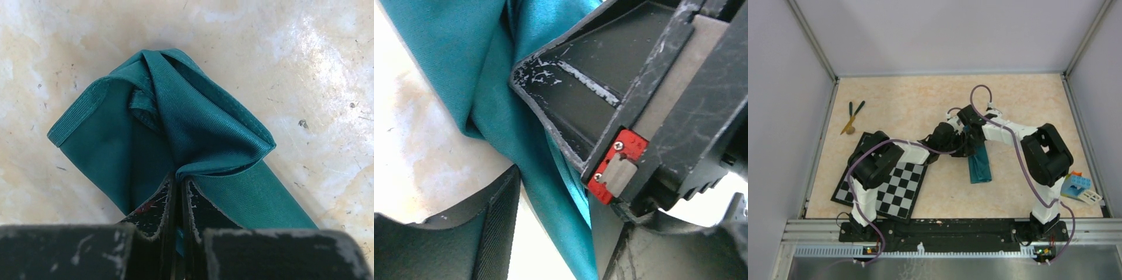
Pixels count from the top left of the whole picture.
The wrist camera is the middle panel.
How far forward, along the gripper's axis, is the teal napkin located at x=475, y=67 from the tips of the jaws? Reply in plain English. Roughly 2.5 centimeters ahead of the tips.
Does the teal napkin located at x=475, y=67 lie on the left-hand or right-hand side of the gripper? Reply in plain English. Left, that's it.
